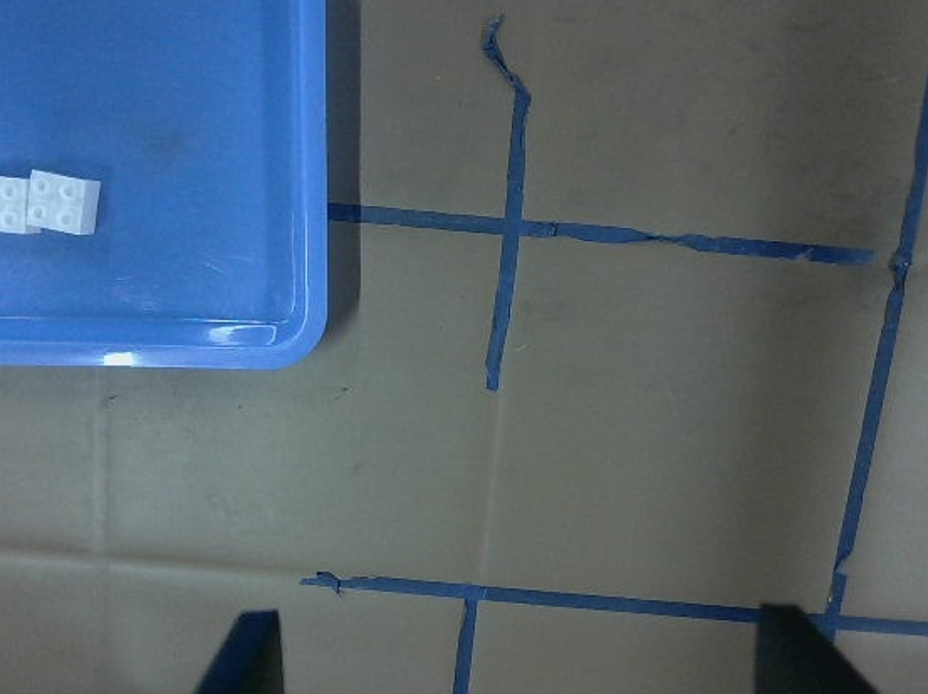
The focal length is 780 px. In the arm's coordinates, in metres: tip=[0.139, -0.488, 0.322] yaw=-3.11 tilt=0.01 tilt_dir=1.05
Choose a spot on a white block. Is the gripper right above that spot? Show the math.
White block: at (62, 201)
Spot straight below the gripper: (480, 372)
Gap right in the image ≈ -0.239 m
Gap up in the image ≈ 0.109 m
Image right, in the arm's axes = (cos(yaw), sin(yaw)) = (cos(-3.11), sin(-3.11)) = (-1.000, -0.032)
Image up, in the arm's axes = (-sin(yaw), cos(yaw)) = (0.032, -1.000)
Move = gap right · image right + gap up · image up = -0.239 · (-1.000, -0.032) + 0.109 · (0.032, -1.000) = (0.242, -0.101) m
Target = tip + move = (0.139, -0.488) + (0.242, -0.101) = (0.381, -0.589) m
Distance to move = √(0.242² + (-0.101)²) = 0.262 m
Lined up (within 0.02 m)? 0.262 ≥ 0.02, so no
